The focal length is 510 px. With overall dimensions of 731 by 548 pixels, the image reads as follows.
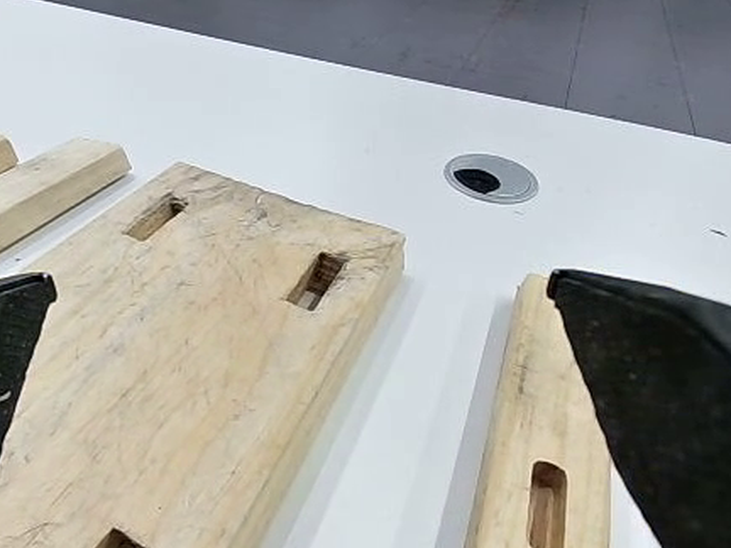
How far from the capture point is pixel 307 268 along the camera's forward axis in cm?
22.6

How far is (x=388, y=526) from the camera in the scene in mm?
176

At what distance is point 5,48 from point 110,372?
424 mm

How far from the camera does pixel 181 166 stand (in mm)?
274

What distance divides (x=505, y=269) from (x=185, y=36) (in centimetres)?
39.8

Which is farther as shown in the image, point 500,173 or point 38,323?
point 500,173

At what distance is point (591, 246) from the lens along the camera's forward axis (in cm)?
30.4

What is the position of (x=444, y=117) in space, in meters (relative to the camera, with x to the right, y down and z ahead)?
(0.061, -0.122, 0.406)

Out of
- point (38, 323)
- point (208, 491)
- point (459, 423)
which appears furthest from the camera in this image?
point (459, 423)

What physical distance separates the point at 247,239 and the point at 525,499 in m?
0.150

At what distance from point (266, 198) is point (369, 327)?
3.47 inches

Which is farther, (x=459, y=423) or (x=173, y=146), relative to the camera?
(x=173, y=146)

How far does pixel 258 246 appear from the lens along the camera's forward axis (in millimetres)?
233

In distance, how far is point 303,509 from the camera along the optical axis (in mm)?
175

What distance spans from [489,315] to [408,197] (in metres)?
0.100

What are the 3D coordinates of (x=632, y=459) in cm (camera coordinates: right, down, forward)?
(3.7, 2.6, 7.9)

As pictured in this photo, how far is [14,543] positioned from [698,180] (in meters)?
0.417

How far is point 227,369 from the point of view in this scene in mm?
181

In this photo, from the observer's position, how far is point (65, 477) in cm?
14.5

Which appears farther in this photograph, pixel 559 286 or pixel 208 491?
pixel 208 491

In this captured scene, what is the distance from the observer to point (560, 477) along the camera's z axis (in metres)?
0.178

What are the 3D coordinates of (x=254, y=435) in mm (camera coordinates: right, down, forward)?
(-36, 52, 165)

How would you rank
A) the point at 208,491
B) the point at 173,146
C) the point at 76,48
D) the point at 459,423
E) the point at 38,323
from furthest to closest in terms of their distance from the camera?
1. the point at 76,48
2. the point at 173,146
3. the point at 459,423
4. the point at 208,491
5. the point at 38,323
